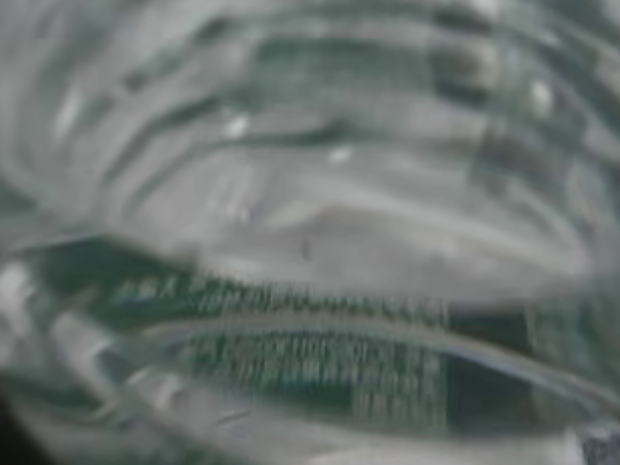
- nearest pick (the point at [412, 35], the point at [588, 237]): The point at [588, 237].
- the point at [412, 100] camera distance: 22 centimeters.
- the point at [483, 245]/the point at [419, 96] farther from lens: The point at [419, 96].
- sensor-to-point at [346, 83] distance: 22 centimeters.
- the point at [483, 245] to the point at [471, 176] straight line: 2 centimeters.
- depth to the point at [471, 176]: 20 centimeters.
